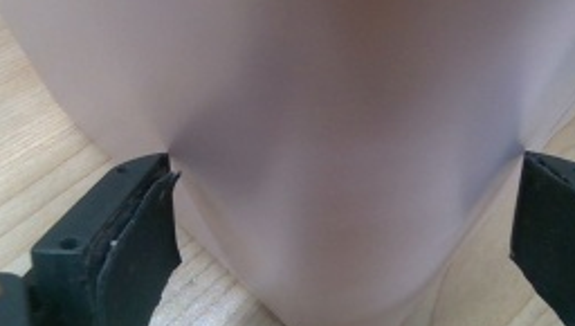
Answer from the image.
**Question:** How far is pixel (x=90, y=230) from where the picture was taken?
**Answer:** around 6.9 centimeters

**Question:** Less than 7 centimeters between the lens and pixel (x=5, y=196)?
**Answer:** no

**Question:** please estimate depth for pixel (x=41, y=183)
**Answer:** around 16.9 centimeters

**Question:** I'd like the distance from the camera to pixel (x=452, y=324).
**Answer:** around 13.8 centimeters

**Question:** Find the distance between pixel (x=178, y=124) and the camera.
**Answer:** around 8.4 centimeters

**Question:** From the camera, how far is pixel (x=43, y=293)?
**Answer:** around 6.6 centimeters

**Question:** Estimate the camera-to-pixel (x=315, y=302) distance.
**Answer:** around 9.6 centimeters

